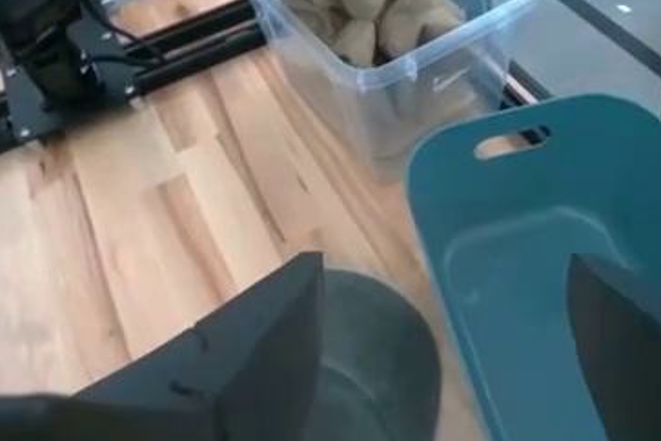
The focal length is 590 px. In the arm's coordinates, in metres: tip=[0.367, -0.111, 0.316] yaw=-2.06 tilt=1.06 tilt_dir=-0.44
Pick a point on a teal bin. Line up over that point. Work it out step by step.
Teal bin: at (605, 192)
Where the gripper would land: below the picture
Offset right in the picture ≈ 0.133 m
Offset up in the picture ≈ 0.240 m
Picture right, in the arm's axes = (cos(yaw), sin(yaw)) = (cos(-2.06), sin(-2.06)) = (-0.470, -0.883)
Picture up, in the arm's axes = (-sin(yaw), cos(yaw)) = (0.883, -0.470)
Move = offset right × picture right + offset up × picture up = 0.133 × (-0.470, -0.883) + 0.240 × (0.883, -0.470) = (0.149, -0.230) m
Target = tip + move = (0.367, -0.111) + (0.149, -0.230) = (0.516, -0.341) m
Distance to move = √(0.149² + (-0.230)²) = 0.274 m
Lined up before the move (within 0.02 m)? 0.274 ≥ 0.02, so no
